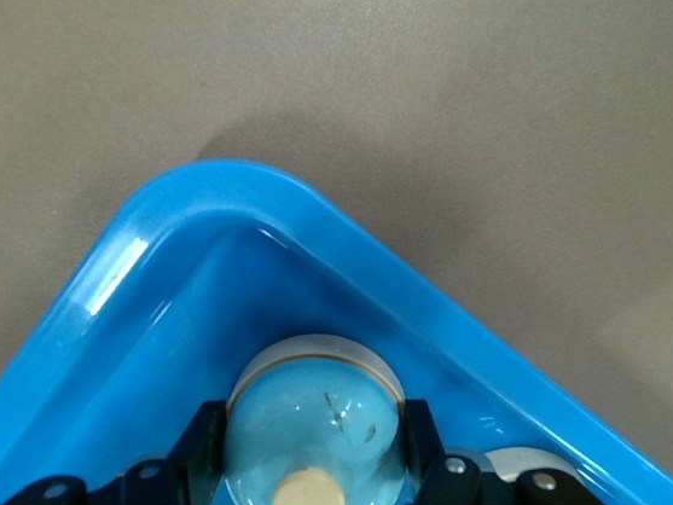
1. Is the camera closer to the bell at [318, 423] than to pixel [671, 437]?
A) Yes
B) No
A
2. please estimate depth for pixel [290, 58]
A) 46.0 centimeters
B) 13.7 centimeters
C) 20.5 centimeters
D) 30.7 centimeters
B
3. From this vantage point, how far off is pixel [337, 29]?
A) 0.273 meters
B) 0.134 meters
B
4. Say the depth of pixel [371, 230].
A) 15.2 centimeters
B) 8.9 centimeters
A
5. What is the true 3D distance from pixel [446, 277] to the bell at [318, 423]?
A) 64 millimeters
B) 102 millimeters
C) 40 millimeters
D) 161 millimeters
A
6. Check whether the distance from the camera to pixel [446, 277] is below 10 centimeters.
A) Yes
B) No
B
